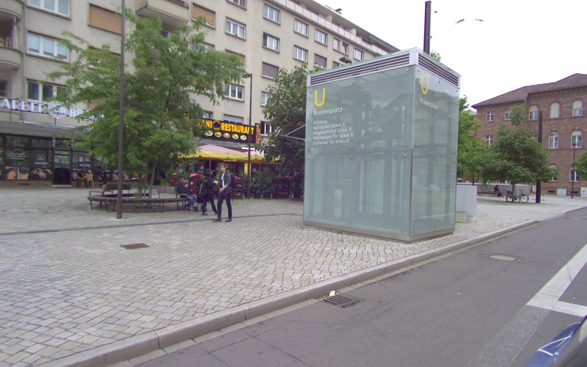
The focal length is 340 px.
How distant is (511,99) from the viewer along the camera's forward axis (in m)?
58.2

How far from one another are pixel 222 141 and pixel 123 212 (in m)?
18.7

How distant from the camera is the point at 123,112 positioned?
1116cm

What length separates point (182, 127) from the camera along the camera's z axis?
14.0 m

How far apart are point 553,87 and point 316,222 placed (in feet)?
210

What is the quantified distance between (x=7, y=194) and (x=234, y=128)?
15.9 m

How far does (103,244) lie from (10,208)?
6860mm

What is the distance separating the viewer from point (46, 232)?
7.79 meters

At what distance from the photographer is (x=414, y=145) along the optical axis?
26.2 ft

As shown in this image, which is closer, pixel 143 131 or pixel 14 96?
pixel 143 131

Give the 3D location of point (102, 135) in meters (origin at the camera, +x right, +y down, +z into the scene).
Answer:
(-6.31, -1.52, 10.91)

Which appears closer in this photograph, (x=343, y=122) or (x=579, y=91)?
(x=343, y=122)

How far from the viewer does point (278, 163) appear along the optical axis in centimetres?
2008

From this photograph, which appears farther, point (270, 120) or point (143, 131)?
point (270, 120)

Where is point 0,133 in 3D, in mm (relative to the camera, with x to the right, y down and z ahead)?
(-16942, -2763, 18769)

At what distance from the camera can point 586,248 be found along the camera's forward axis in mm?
8605

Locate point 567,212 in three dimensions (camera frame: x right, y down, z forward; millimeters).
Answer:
(15498, 1552, 20194)

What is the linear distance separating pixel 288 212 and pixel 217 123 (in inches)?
597

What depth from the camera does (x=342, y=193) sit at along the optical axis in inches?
369

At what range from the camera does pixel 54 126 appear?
20.5 metres

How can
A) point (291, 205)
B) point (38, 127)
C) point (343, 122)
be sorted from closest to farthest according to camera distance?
point (343, 122)
point (291, 205)
point (38, 127)

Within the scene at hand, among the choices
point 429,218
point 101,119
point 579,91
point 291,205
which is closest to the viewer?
point 429,218

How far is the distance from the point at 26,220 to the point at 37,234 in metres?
2.05
